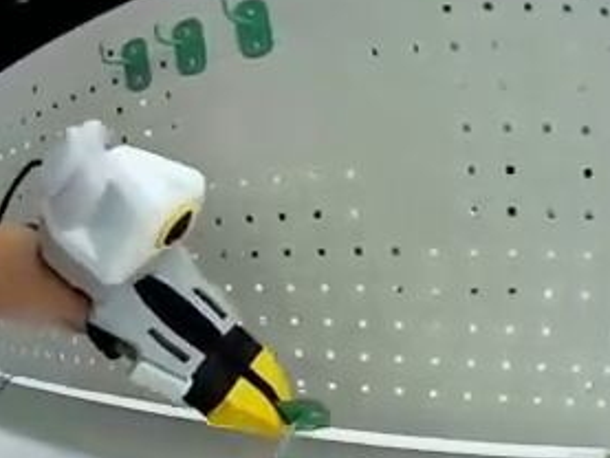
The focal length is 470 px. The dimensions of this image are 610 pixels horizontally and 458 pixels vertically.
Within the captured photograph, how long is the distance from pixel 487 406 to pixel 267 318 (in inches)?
7.02

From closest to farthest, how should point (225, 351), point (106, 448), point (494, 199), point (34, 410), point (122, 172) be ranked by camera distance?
point (122, 172) < point (225, 351) < point (494, 199) < point (106, 448) < point (34, 410)

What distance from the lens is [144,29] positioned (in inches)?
13.15

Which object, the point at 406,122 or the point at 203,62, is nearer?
the point at 406,122

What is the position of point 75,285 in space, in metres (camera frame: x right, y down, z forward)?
(-0.117, 0.026, 0.218)

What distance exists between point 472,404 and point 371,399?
0.078 meters

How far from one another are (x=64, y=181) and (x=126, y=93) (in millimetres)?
186

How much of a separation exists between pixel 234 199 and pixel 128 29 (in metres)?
0.170

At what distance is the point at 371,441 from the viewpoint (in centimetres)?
33.7

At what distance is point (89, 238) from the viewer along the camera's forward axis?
0.668 feet

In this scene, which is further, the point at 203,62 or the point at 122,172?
the point at 203,62

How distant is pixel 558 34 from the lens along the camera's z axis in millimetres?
242

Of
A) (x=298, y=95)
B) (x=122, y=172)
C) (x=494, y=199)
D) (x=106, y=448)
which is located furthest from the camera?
(x=106, y=448)

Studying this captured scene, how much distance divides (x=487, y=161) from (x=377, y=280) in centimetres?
10.9

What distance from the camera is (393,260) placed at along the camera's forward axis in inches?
12.10

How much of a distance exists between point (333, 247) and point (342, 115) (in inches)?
3.54

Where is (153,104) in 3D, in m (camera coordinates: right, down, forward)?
(-0.114, -0.102, 0.346)

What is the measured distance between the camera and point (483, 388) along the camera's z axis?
30.0 cm

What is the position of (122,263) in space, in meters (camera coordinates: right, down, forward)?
(-0.086, 0.014, 0.210)

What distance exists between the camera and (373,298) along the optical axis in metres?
0.318

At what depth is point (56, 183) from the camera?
19.2 centimetres

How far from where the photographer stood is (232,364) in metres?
0.251

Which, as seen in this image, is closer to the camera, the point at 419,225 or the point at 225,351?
the point at 225,351
